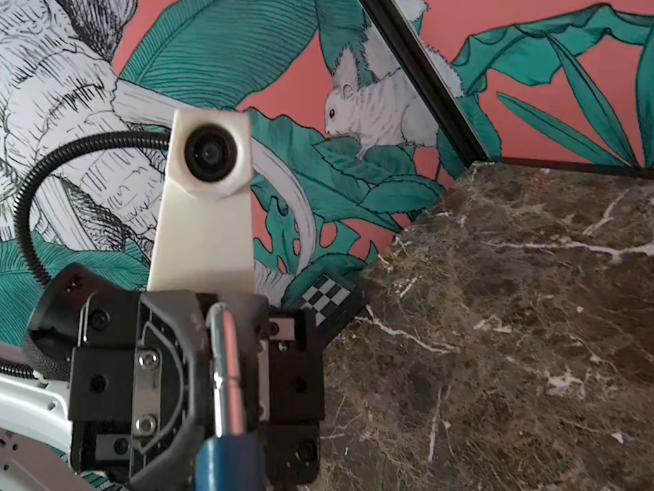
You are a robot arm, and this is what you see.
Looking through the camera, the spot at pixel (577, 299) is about 0.517 m away.
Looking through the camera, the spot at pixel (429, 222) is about 0.792 m away.
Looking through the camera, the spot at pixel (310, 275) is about 0.837 m away.
